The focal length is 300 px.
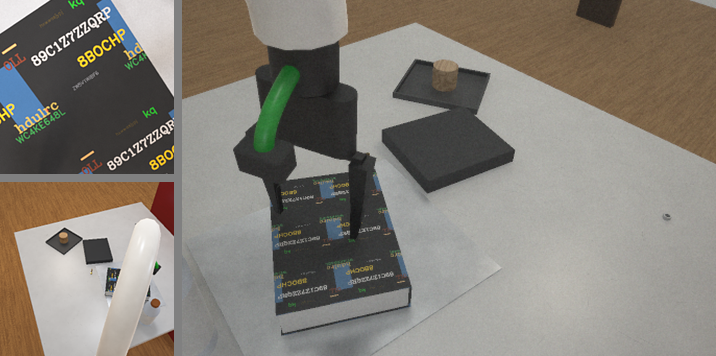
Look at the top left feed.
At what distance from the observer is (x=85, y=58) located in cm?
14.6

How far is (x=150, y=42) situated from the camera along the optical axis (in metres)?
0.179

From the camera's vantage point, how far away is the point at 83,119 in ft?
0.494

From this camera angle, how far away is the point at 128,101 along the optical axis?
0.488 ft

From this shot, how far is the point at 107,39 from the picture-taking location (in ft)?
0.473
